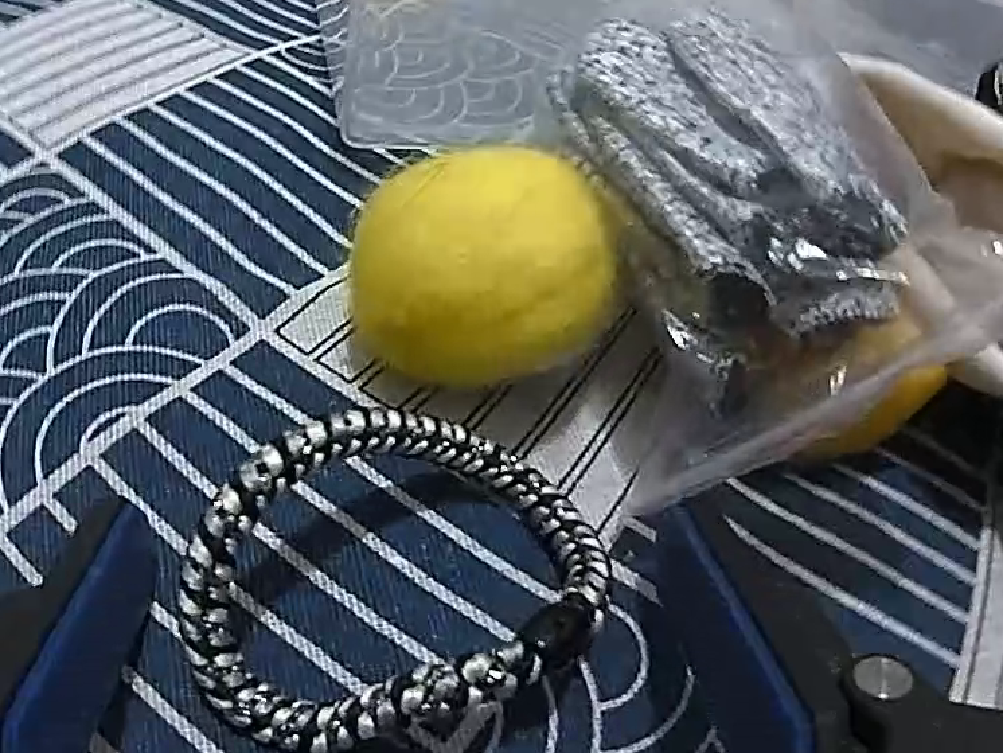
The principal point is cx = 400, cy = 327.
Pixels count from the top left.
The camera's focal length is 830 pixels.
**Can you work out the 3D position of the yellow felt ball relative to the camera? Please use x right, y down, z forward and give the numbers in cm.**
(1.1, -0.5, 12.7)

